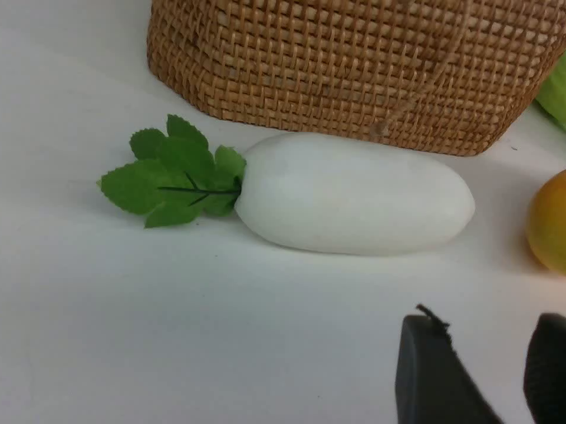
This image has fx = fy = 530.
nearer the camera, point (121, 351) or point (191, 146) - point (121, 351)
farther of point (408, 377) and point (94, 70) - point (94, 70)
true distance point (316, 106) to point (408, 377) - 24.7 cm
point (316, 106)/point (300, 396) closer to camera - point (300, 396)
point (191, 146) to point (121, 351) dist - 9.4 cm
